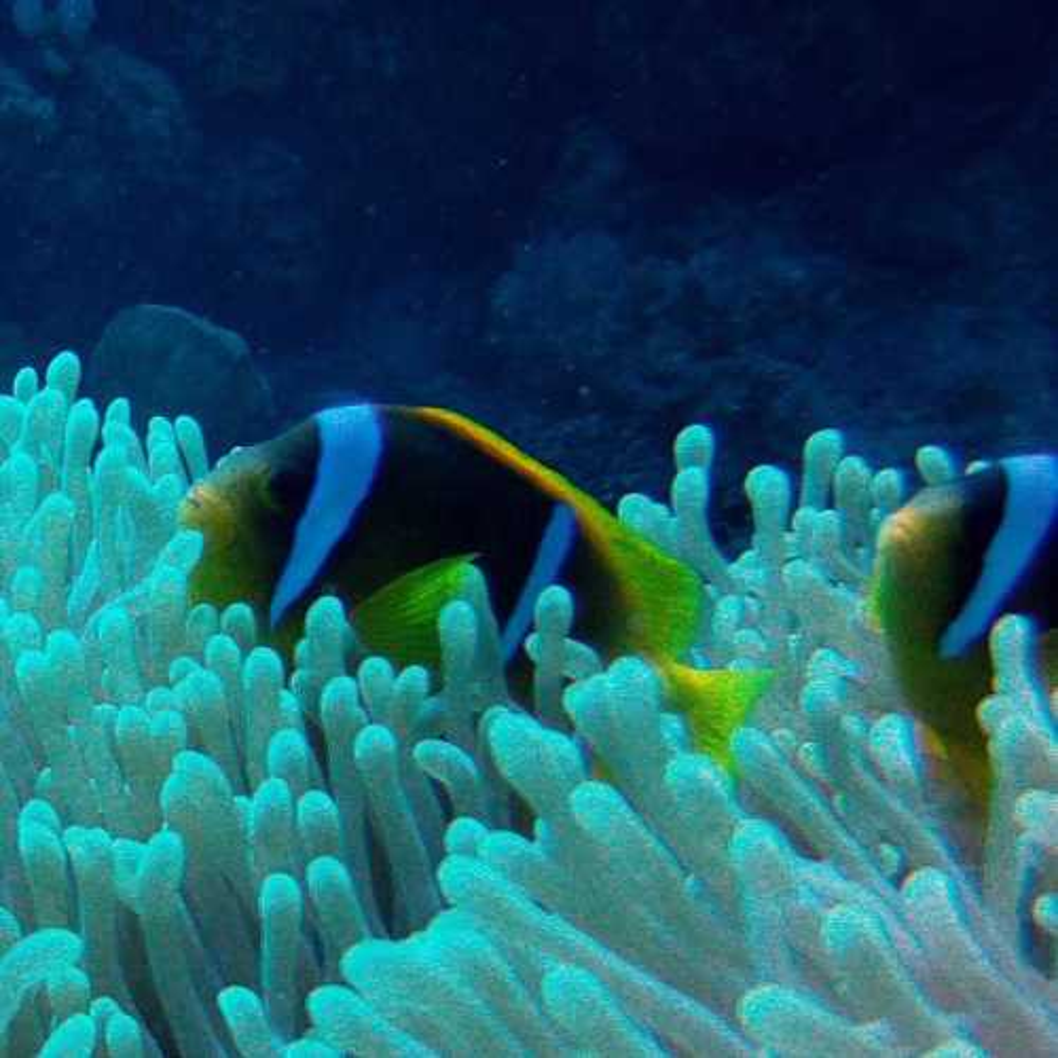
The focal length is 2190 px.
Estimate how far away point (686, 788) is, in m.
0.315
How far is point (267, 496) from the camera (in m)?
0.384
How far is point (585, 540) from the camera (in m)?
0.380
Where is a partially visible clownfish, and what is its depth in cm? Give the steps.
Pixel: (428, 536)
Opposite edges: (195, 485), (767, 676)
Size in the image = √((767 − 195)² + (676 − 485)²) = 603 px
Real size ≈ 10.5 cm
Depth = focal length × real size / size in the image = 2190 × 10.5 / 603 = 38.1 cm
